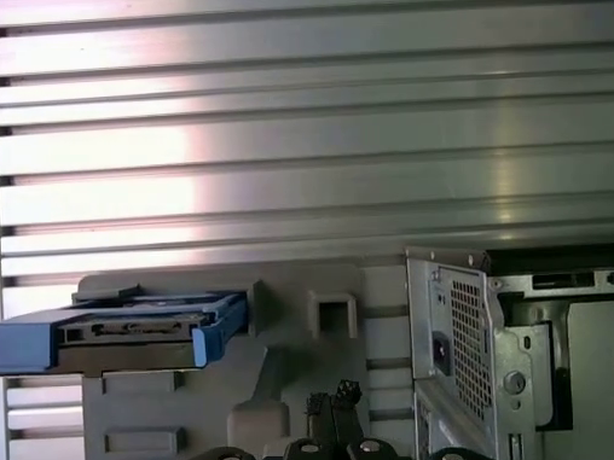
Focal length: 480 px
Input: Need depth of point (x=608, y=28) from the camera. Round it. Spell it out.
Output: Thirty-eight centimetres.
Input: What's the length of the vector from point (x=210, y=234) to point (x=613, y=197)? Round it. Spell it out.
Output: Thirty-two centimetres.
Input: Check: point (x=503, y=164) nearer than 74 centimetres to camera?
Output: Yes.
